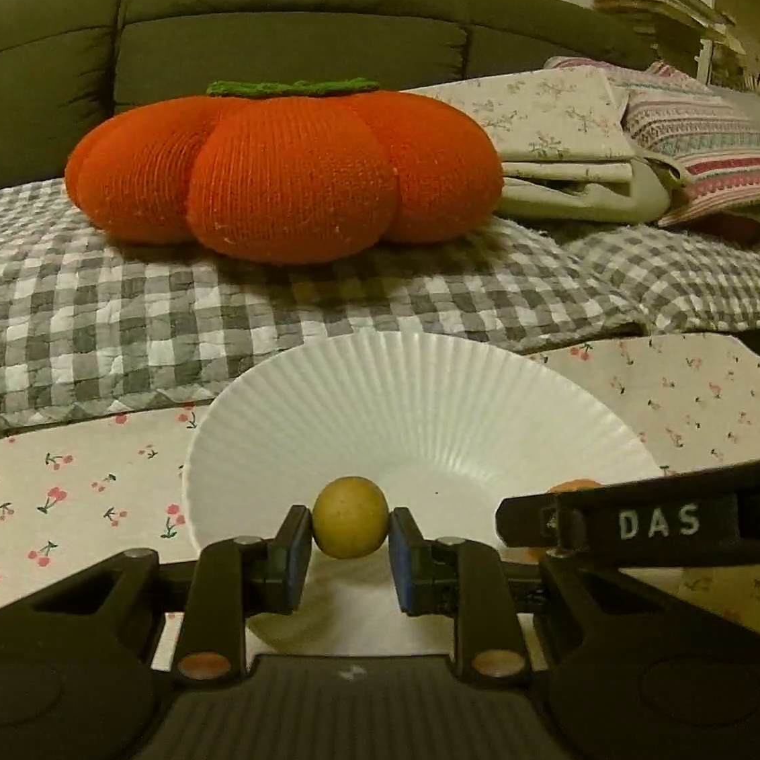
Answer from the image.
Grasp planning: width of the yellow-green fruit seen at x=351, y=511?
2.1 cm.

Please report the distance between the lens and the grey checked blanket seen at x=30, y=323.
25.5 cm.

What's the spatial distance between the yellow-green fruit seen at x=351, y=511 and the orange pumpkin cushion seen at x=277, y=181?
19.4 cm.

